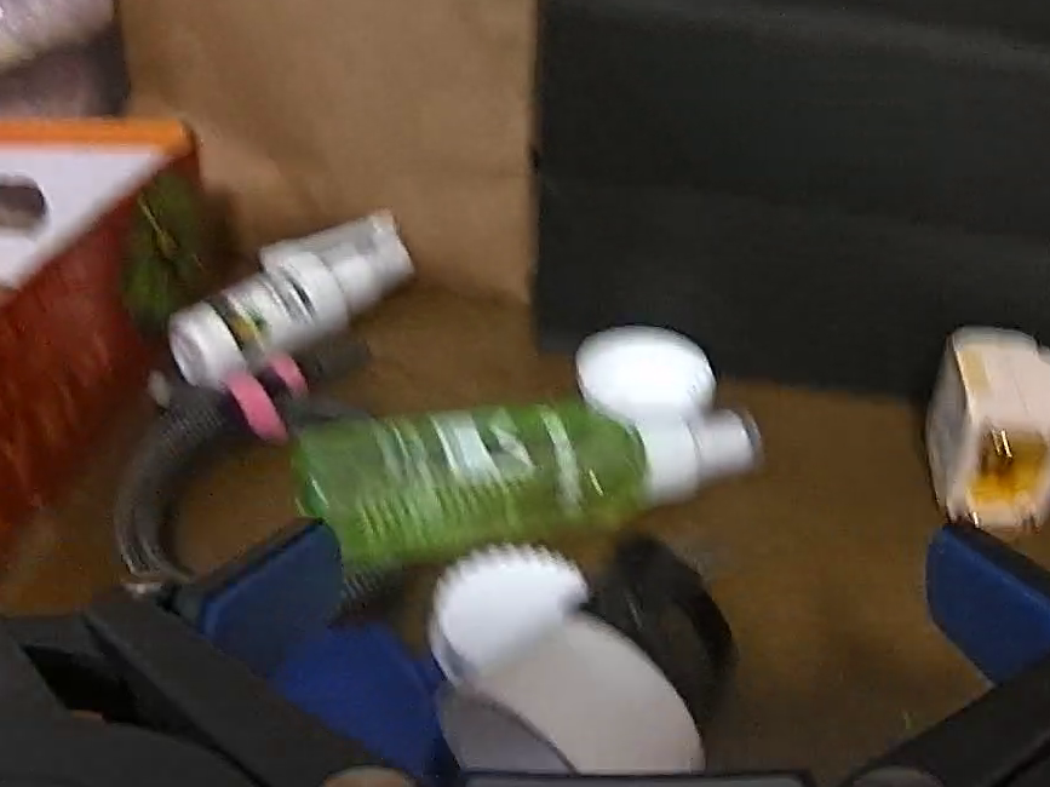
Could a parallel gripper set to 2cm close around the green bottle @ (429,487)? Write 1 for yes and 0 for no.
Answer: 0
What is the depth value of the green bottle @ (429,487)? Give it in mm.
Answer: 209mm
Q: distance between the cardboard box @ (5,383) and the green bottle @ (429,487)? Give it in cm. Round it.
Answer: 13cm
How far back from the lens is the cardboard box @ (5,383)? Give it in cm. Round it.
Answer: 20cm
